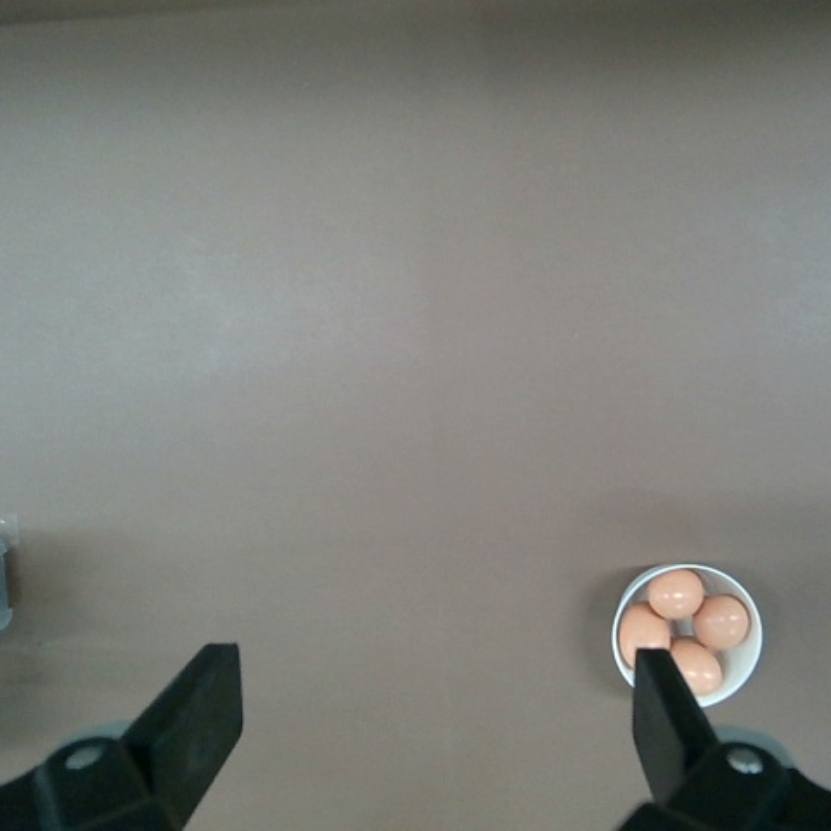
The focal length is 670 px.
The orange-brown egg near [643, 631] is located 404 millimetres from the end effector's fingertips.
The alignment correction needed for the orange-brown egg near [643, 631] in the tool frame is 137 millimetres to the right and 150 millimetres down.
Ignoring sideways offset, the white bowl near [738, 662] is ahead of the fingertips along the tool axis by 347 millimetres.
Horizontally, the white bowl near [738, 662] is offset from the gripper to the right.
